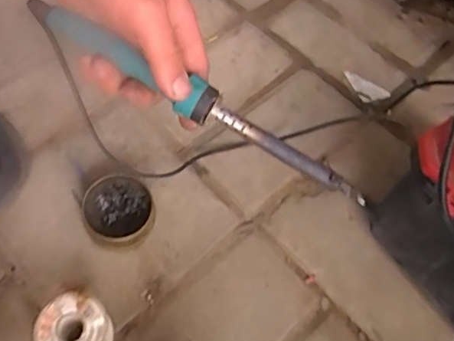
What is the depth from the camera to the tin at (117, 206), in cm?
44.2
